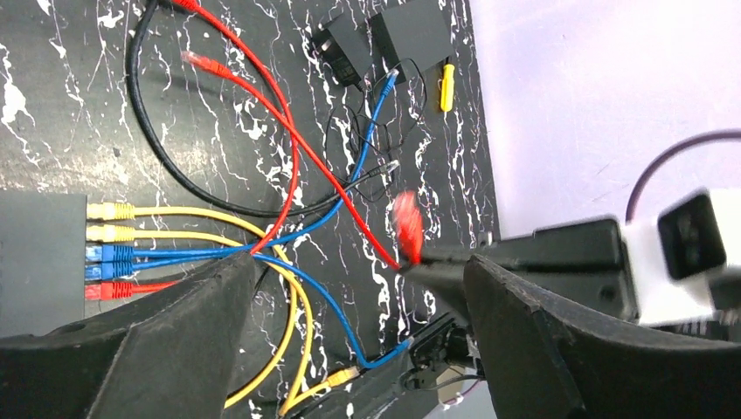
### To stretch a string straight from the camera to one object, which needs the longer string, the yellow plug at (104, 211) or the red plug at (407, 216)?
the yellow plug

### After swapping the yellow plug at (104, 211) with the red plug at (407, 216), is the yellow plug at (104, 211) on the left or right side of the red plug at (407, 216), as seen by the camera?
right

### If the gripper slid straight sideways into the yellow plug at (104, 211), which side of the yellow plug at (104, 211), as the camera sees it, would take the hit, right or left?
right

